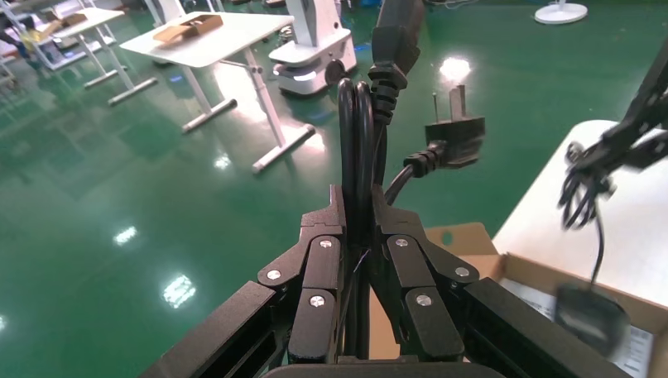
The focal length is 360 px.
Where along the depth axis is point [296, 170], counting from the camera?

199.3 centimeters.

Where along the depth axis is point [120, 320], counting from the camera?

150.8 centimeters.

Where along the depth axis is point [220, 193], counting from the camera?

196.9 centimeters.

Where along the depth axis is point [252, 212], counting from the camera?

182.7 centimeters.

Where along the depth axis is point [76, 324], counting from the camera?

152.8 centimeters.

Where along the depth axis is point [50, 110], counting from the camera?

324.3 centimeters.

